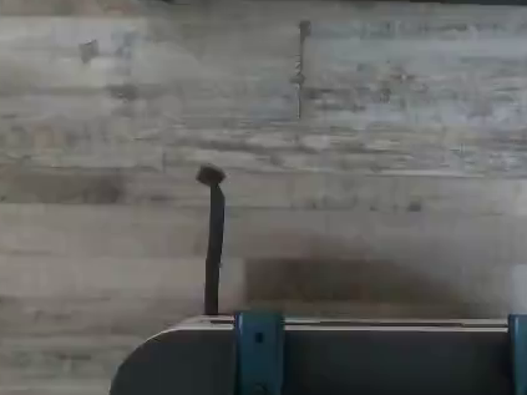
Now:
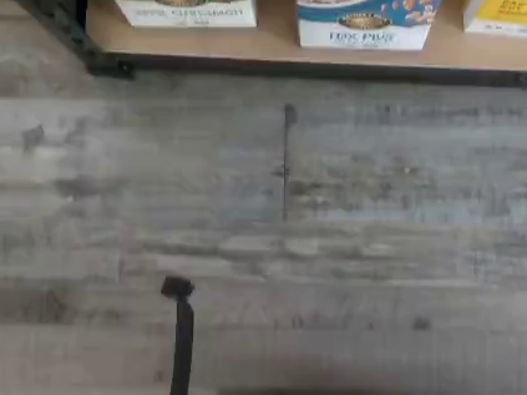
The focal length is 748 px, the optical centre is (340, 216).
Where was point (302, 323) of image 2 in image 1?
[315, 206]
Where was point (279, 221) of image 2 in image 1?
[295, 120]
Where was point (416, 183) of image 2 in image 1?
[412, 89]
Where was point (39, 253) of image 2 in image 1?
[96, 147]
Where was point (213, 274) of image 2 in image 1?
[240, 165]
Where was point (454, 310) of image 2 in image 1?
[442, 195]
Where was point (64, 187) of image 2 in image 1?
[115, 92]
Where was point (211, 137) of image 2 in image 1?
[237, 49]
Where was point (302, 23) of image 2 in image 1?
out of view
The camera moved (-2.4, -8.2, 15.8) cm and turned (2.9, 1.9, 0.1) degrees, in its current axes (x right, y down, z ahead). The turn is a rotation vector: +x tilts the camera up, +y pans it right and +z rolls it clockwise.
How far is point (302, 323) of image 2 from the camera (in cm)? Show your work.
Same point in image 1: (315, 206)
Lens distortion: small
With the camera's turn undone = (315, 206) rotated by (-2.9, -1.9, -0.1) degrees = (290, 244)
Shift in y = 244 - 323 = -79 px
Pixels from centre = 244 - 216 = 28 px
Depth = (focal length * move down - pixels from centre * move ahead) / shift = (748 * (-8.2) - 28 * 15.8) / (-79) = (-6133.6 - 442.4) / (-79) = -6576 / (-79) = 83.2 cm
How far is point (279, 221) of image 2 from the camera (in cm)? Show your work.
Same point in image 1: (295, 120)
Lens distortion: small
With the camera's turn undone = (295, 120) rotated by (-2.9, -1.9, -0.1) degrees = (270, 158)
Shift in y = 158 - 221 = -63 px
Pixels from centre = 158 - 216 = -58 px
Depth = (focal length * move down - pixels from centre * move ahead) / shift = (748 * (-8.2) - (-58) * 15.8) / (-63) = (-6133.6 - (-916.4)) / (-63) = -5217.2 / (-63) = 82.8 cm
